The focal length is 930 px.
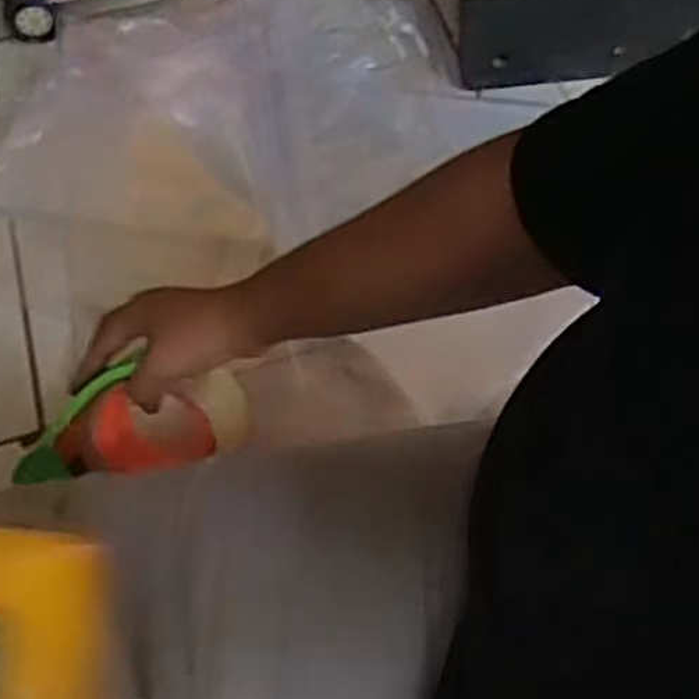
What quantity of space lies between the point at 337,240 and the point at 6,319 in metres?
0.334

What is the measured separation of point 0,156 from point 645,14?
0.532m

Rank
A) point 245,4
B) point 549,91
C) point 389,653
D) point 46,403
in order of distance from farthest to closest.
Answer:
point 245,4 → point 549,91 → point 46,403 → point 389,653

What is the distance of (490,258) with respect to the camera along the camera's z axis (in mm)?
464

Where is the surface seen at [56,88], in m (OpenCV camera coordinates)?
(-0.251, -0.225, 0.812)

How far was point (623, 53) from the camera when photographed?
0.749 meters

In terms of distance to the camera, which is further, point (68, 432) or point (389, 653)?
point (68, 432)

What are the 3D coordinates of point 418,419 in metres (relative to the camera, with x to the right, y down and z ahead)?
(0.051, 0.052, 0.679)

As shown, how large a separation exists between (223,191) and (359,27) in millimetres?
204

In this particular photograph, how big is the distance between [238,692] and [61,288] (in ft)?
1.291

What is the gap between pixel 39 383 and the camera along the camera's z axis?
695 mm

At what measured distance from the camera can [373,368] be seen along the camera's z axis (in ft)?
2.195

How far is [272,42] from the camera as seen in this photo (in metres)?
0.812

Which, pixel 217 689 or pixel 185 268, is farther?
pixel 185 268

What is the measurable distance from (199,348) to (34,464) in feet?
0.479

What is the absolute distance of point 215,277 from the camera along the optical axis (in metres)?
0.723

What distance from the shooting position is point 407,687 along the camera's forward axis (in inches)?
16.65

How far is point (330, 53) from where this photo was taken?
0.802 metres

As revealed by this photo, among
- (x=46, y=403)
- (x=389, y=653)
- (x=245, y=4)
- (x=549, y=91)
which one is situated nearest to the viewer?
(x=389, y=653)

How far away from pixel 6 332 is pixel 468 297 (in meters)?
0.396

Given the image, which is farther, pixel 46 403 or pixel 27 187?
pixel 27 187

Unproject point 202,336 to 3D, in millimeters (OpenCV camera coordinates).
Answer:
(-84, -8, 539)

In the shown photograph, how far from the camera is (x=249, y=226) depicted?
0.733 m
